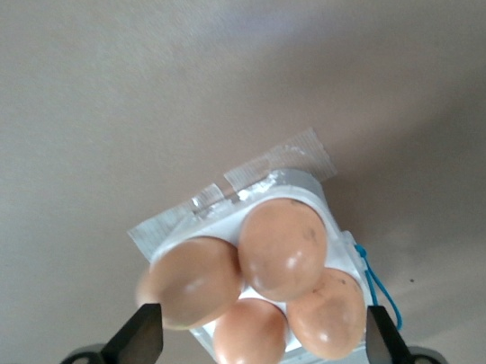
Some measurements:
fingertip-to-egg seen at [194, 281] distance - 37 mm.
